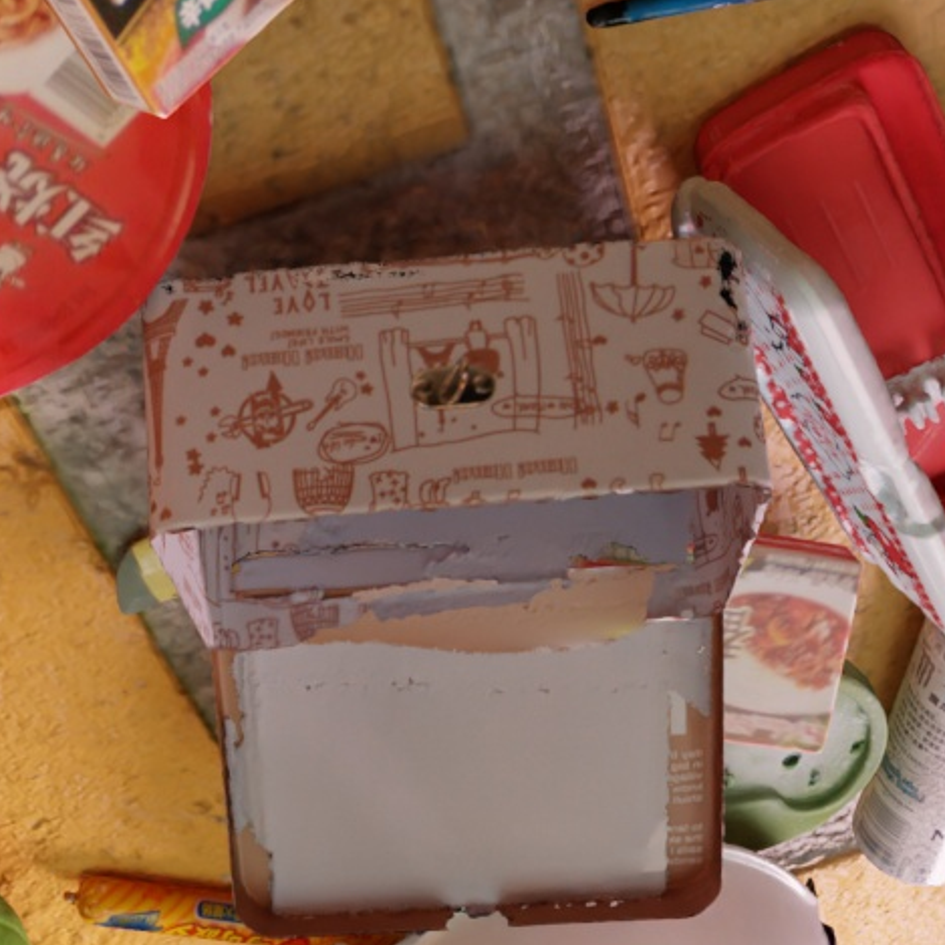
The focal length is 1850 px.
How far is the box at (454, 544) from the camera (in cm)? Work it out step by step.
Opposite edges: (436, 261), (436, 929)
Real size ≈ 21.8 cm
Size in the image = 929 - 261 = 668 px
Distance = focal length · real size / size in the image = 1850 · 21.8 / 668 = 60.4 cm
